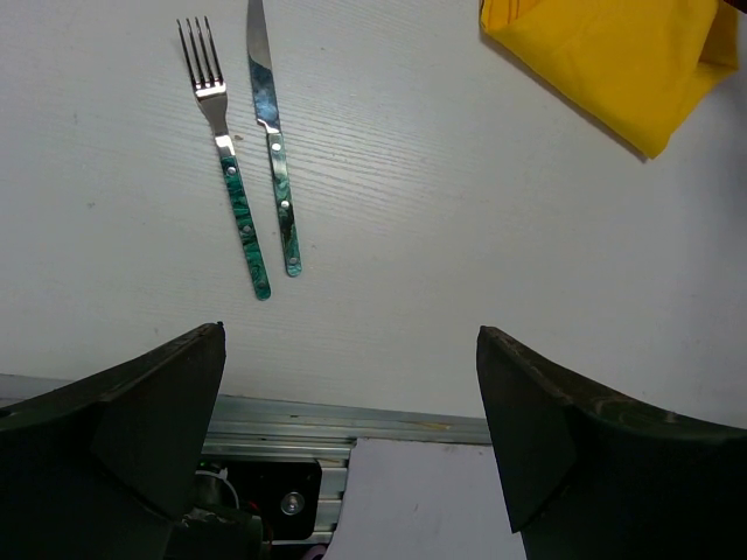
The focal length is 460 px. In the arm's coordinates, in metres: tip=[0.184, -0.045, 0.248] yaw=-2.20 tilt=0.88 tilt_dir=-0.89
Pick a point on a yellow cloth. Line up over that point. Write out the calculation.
Yellow cloth: at (634, 61)
Where the gripper would land: (273, 292)
Offset right in the picture ≈ 0.330 m
Offset up in the picture ≈ 0.214 m
Picture right, in the arm's axes = (cos(yaw), sin(yaw)) = (cos(-2.20), sin(-2.20)) = (-0.589, -0.808)
Picture up, in the arm's axes = (-sin(yaw), cos(yaw)) = (0.808, -0.589)
Move = offset right · picture right + offset up · picture up = 0.330 · (-0.589, -0.808) + 0.214 · (0.808, -0.589) = (-0.021, -0.393) m
Target = tip + move = (0.184, -0.045) + (-0.021, -0.393) = (0.163, -0.438) m
Distance to move = √((-0.021)² + (-0.393)²) = 0.394 m
Lined up before moving (within 0.02 m)? 0.394 ≥ 0.02, so no
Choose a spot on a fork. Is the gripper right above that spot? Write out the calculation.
Fork: at (211, 92)
Where the gripper would land: (273, 292)
Offset right in the picture ≈ -0.047 m
Offset up in the picture ≈ 0.155 m
Picture right, in the arm's axes = (cos(yaw), sin(yaw)) = (cos(-2.20), sin(-2.20)) = (-0.589, -0.808)
Picture up, in the arm's axes = (-sin(yaw), cos(yaw)) = (0.808, -0.589)
Move = offset right · picture right + offset up · picture up = -0.047 · (-0.589, -0.808) + 0.155 · (0.808, -0.589) = (0.153, -0.053) m
Target = tip + move = (0.184, -0.045) + (0.153, -0.053) = (0.337, -0.098) m
Distance to move = √(0.153² + (-0.053)²) = 0.162 m
Lined up (within 0.02 m)? 0.162 ≥ 0.02, so no
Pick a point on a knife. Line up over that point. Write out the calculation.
Knife: at (258, 46)
Where the gripper would land: (273, 292)
Offset right in the picture ≈ -0.012 m
Offset up in the picture ≈ 0.195 m
Picture right, in the arm's axes = (cos(yaw), sin(yaw)) = (cos(-2.20), sin(-2.20)) = (-0.589, -0.808)
Picture up, in the arm's axes = (-sin(yaw), cos(yaw)) = (0.808, -0.589)
Move = offset right · picture right + offset up · picture up = -0.012 · (-0.589, -0.808) + 0.195 · (0.808, -0.589) = (0.165, -0.105) m
Target = tip + move = (0.184, -0.045) + (0.165, -0.105) = (0.349, -0.150) m
Distance to move = √(0.165² + (-0.105)²) = 0.196 m
Lined up before moving (within 0.02 m)? 0.196 ≥ 0.02, so no
